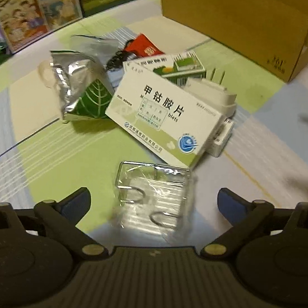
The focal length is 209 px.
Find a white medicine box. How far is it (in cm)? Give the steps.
Pixel: (164, 120)
Endpoints: (143, 144), (178, 86)
Size in the image = sqrt((178 - 143)**2 + (144 - 86)**2) = 68 px
True size ~ 7.0 cm
Distance from the camera = focal length * true size / size in the image = 209 * 7.0 / 68 = 21.5 cm
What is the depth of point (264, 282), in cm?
4.1
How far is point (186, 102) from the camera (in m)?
0.200
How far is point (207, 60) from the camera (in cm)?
33.7
